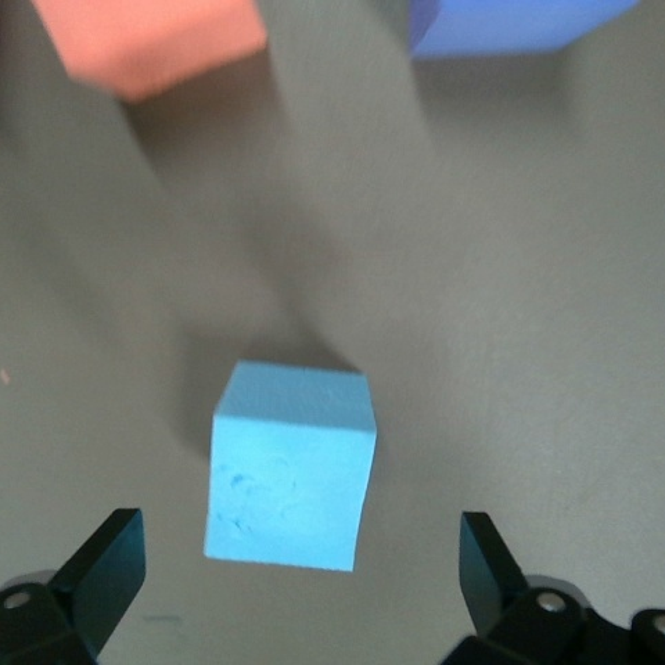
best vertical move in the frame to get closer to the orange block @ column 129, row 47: up
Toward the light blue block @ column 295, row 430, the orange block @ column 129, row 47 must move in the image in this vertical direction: down.
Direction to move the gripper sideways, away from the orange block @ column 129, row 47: right.
